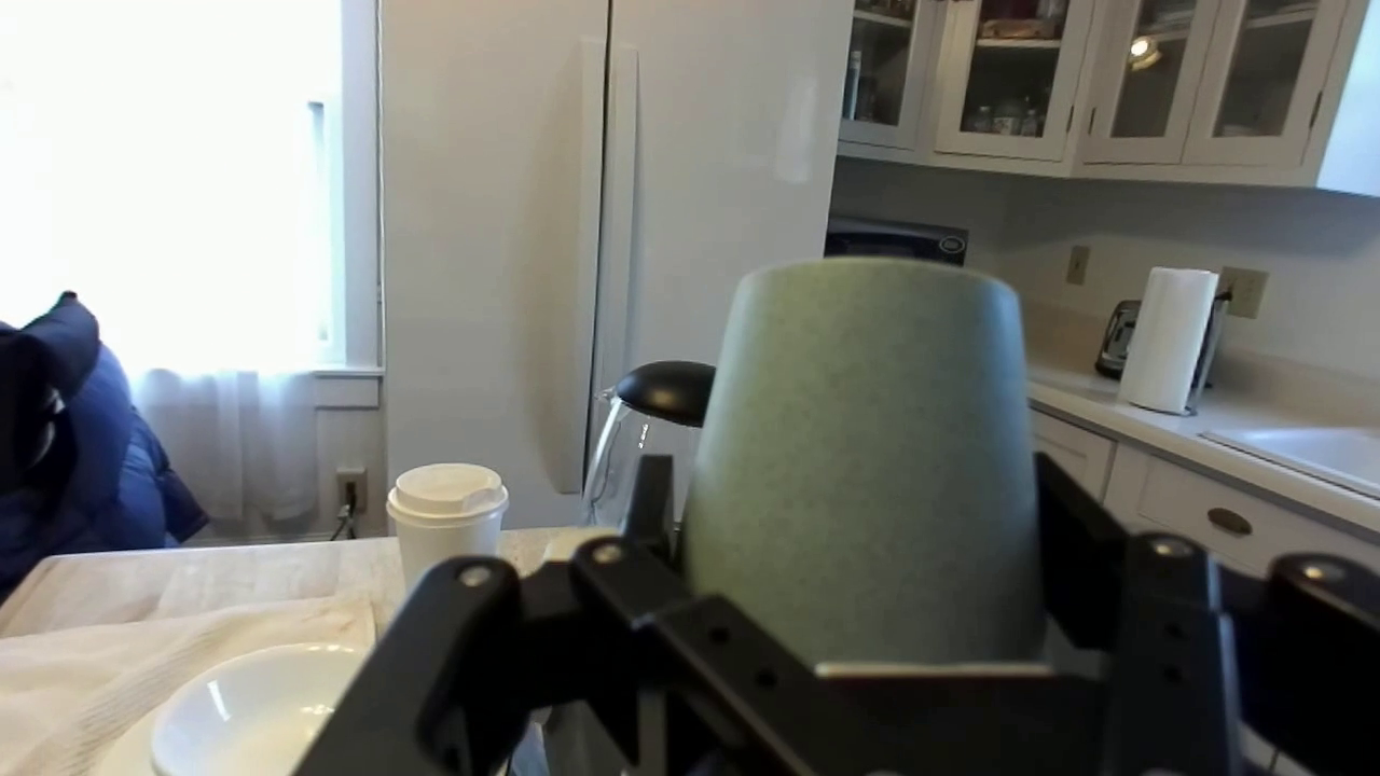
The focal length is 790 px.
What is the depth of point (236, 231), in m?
1.920
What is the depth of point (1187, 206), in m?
1.791
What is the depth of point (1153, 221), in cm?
187.1
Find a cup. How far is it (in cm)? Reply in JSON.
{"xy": [447, 497], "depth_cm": 58.0}
